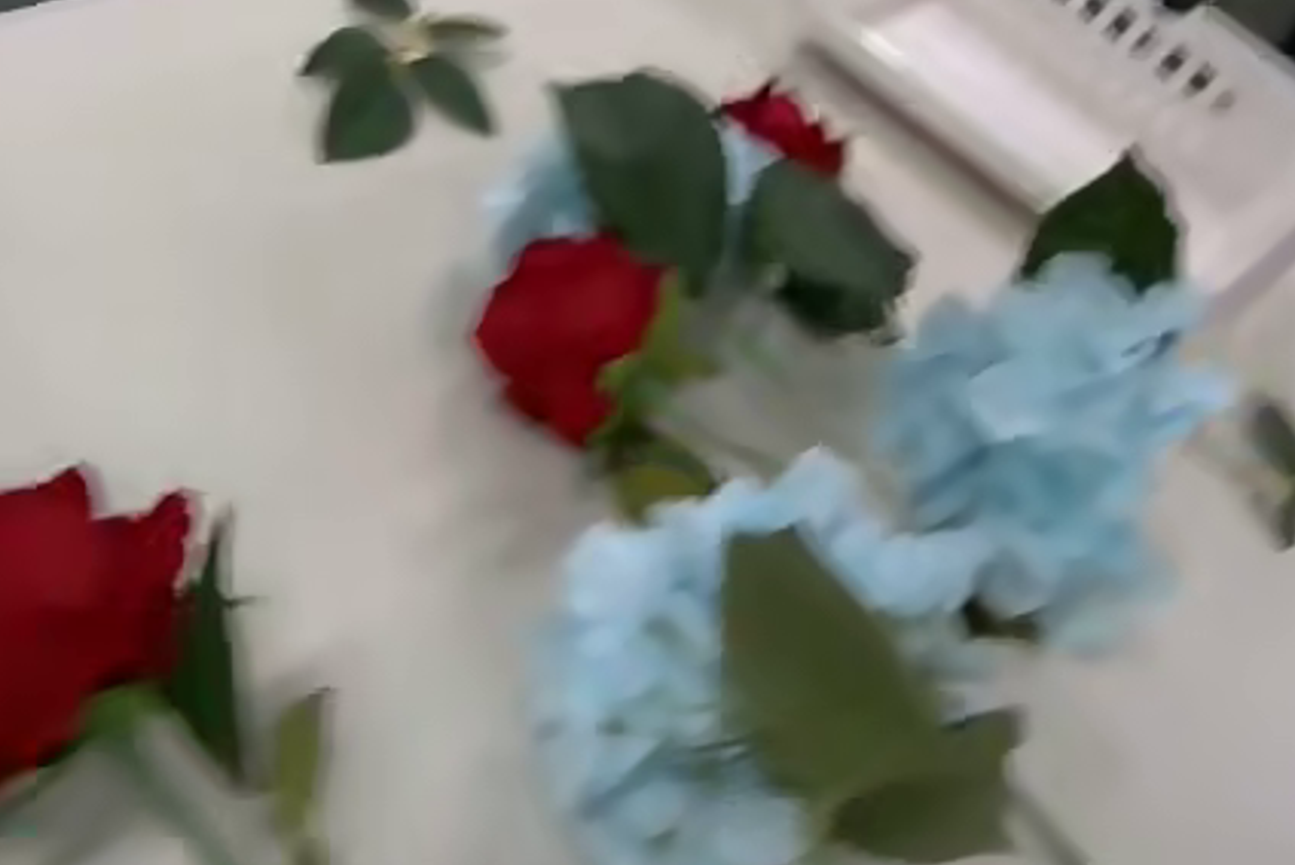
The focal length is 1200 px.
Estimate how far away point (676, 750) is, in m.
0.377
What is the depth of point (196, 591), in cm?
30.2
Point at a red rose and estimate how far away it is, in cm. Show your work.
Location: (32, 609)
Endpoints: (64, 475), (64, 750)
Size in the image = 750 - 475 = 275 px
Actual size: about 6.8 cm
Depth = focal length * actual size / size in the image = 1200 * 6.8 / 275 = 29.7 cm
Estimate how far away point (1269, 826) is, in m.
0.500
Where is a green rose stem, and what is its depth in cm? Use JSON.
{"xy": [129, 738], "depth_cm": 31.0}
